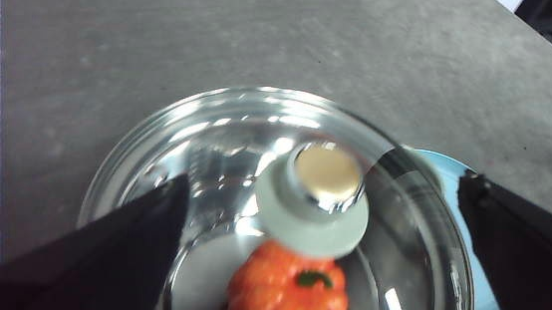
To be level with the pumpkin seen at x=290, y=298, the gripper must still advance 11 centimeters.
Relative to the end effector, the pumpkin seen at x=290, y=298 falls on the left.
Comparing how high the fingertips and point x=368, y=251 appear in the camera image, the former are higher.
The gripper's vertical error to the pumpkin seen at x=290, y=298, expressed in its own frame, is 15 centimeters down.
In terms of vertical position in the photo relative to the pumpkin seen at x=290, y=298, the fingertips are further up.
